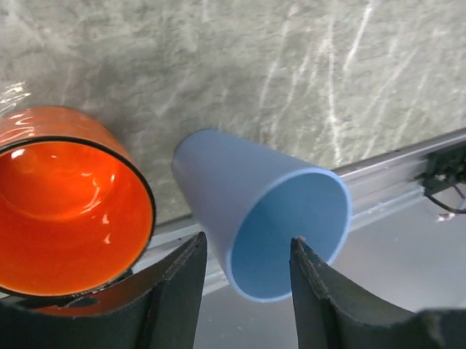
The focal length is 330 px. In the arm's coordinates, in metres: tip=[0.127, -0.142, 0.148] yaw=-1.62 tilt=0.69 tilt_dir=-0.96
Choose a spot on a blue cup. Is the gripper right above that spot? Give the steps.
Blue cup: at (254, 197)
Where the gripper would land: (227, 224)
Offset right in the image ≈ 0.012 m
Offset up in the image ≈ 0.014 m
Image right, in the arm's axes = (cos(yaw), sin(yaw)) = (cos(-1.62), sin(-1.62)) = (-0.049, -0.999)
Image up, in the arm's axes = (-sin(yaw), cos(yaw)) = (0.999, -0.049)
Move = offset right × image right + offset up × image up = 0.012 × (-0.049, -0.999) + 0.014 × (0.999, -0.049) = (0.013, -0.013) m
New position = tip + move = (0.127, -0.142) + (0.013, -0.013) = (0.140, -0.155) m
Length of the move = √(0.013² + (-0.013)²) = 0.018 m
Lined up (within 0.02 m)? 0.018 < 0.02, so yes
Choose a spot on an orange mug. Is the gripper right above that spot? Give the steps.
Orange mug: at (73, 206)
Where the gripper would land: (227, 224)
Offset right in the image ≈ -0.063 m
Offset up in the image ≈ -0.025 m (measured in the arm's xy plane; from this camera angle, the point appears above the landing spot)
Image right, in the arm's axes = (cos(yaw), sin(yaw)) = (cos(-1.62), sin(-1.62)) = (-0.049, -0.999)
Image up, in the arm's axes = (-sin(yaw), cos(yaw)) = (0.999, -0.049)
Move = offset right × image right + offset up × image up = -0.063 × (-0.049, -0.999) + (-0.025) × (0.999, -0.049) = (-0.022, 0.064) m
New position = tip + move = (0.127, -0.142) + (-0.022, 0.064) = (0.105, -0.078) m
Length of the move = √((-0.022)² + 0.064²) = 0.068 m
Lined up (within 0.02 m)? 0.068 ≥ 0.02, so no
